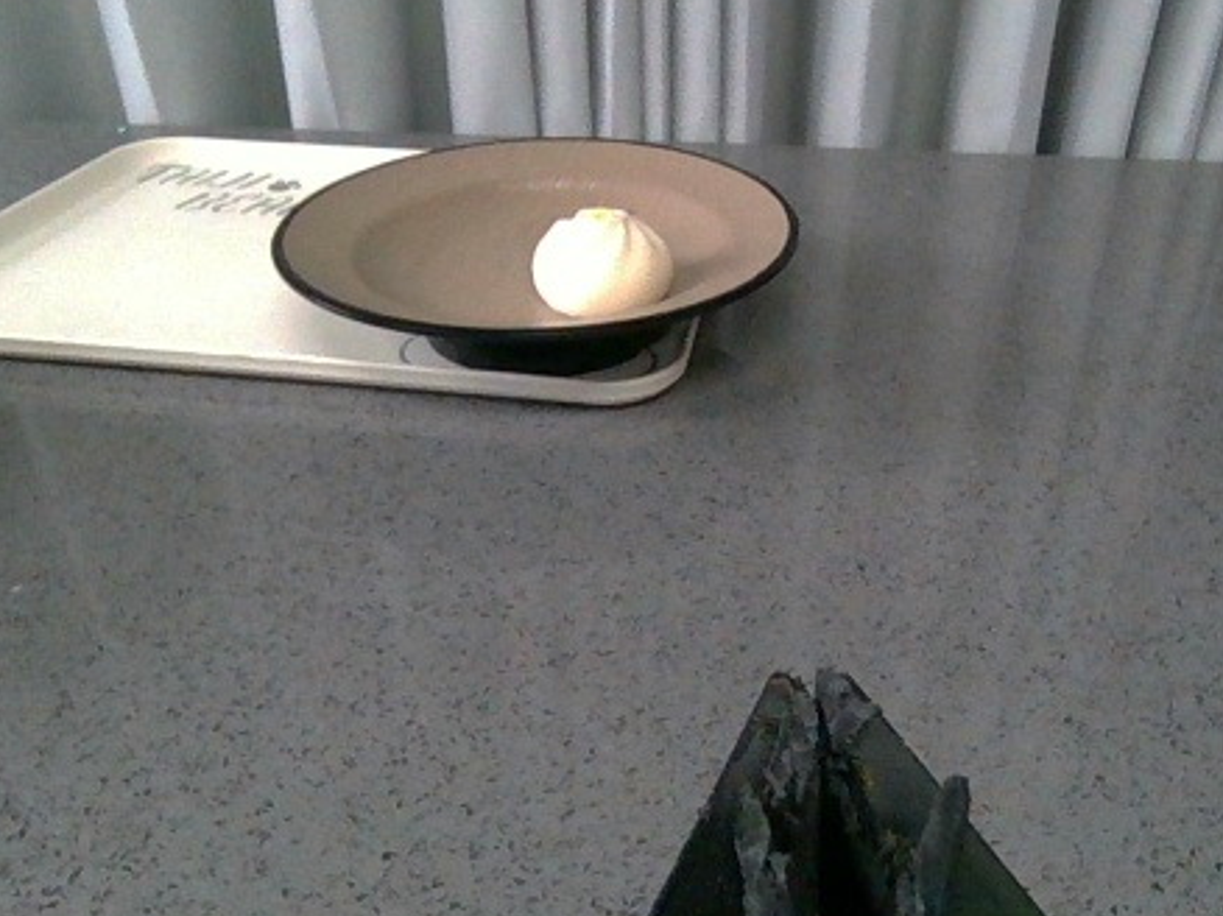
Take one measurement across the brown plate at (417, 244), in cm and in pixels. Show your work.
True span ≈ 21.5 cm
Edges: (275, 247), (794, 247)
Span in the image = 794 - 275 = 519 px
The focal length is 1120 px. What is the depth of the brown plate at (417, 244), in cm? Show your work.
Depth = focal length × true span / span in the image = 1120 × 21.5 / 519 = 46.4 cm
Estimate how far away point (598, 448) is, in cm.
42.5
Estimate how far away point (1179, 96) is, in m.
0.73
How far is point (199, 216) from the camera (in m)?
0.62
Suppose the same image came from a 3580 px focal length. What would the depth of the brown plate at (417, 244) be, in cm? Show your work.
Depth = focal length × true span / span in the image = 3580 × 21.5 / 519 = 148.3 cm
